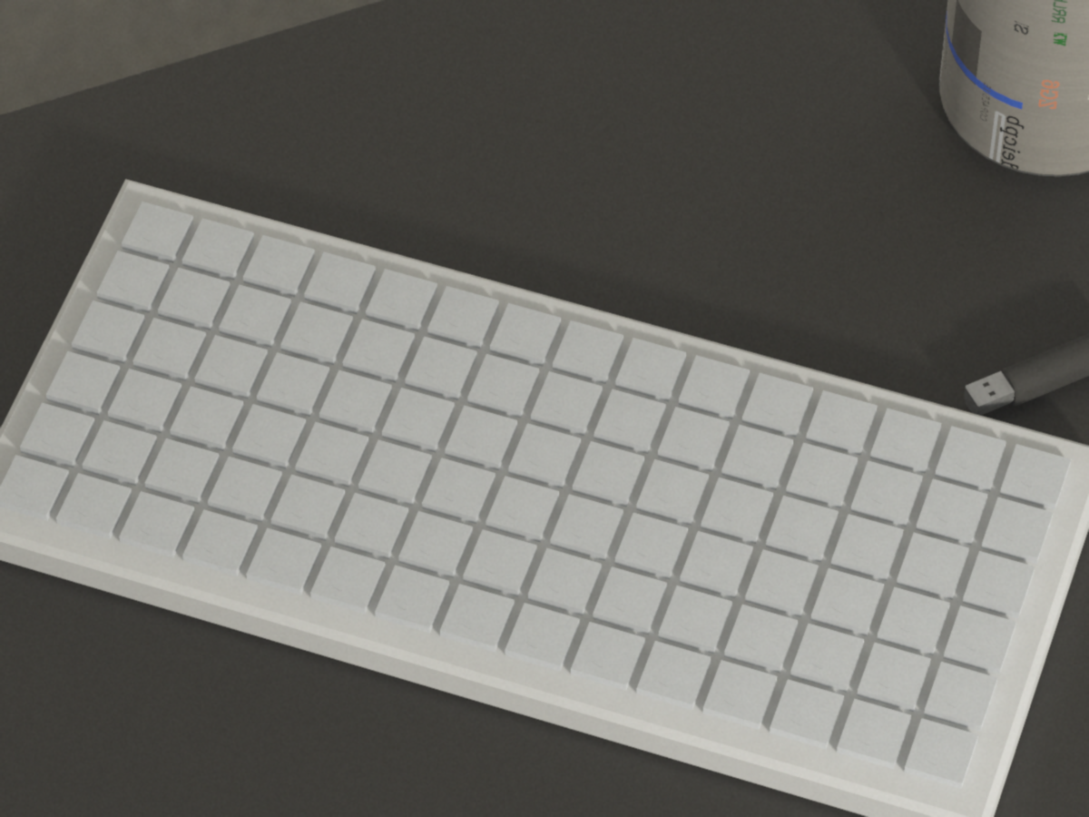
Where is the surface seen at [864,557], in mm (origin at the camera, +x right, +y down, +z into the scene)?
(89, 41, 1240)

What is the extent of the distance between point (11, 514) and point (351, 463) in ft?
0.316

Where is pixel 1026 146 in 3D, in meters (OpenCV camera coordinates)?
(0.143, -0.077, 1.322)

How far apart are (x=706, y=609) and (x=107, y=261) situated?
0.211 m

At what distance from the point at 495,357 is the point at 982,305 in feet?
0.481

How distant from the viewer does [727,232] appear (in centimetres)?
132.5

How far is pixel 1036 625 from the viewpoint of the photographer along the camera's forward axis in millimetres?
1230

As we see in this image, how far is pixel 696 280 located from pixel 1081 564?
0.479ft

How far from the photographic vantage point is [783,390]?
4.173 ft

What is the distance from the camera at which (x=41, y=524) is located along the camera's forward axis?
1251 millimetres

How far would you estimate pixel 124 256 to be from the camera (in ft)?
4.266

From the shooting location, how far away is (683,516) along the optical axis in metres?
1.248

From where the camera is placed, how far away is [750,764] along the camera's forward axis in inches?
47.60

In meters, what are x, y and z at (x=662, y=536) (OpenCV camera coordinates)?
(0.033, 0.036, 1.244)

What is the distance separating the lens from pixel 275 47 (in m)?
1.367

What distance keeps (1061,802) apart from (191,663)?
24.3cm

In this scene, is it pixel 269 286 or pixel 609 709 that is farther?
pixel 269 286

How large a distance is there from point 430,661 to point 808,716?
105 millimetres

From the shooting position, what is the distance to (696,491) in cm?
125.3
